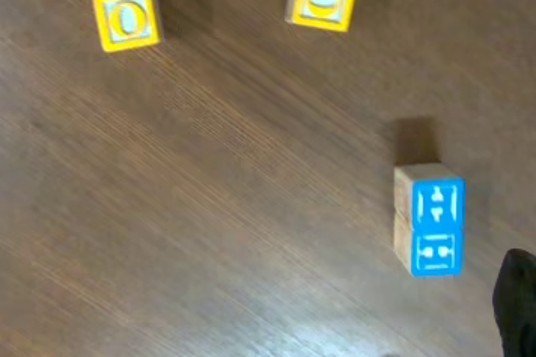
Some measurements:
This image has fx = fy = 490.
> Does the blue double block @ (437,211) exceed the width that fits between gripper fingers opened to 0.05 meters?
no
> Which horizontal direction in the frame leads the blue double block @ (437,211) to the yellow block @ (125,9)?
left
> To bring the blue double block @ (437,211) over to the yellow block @ (125,9), does the robot need to move it down or up in the image?
up
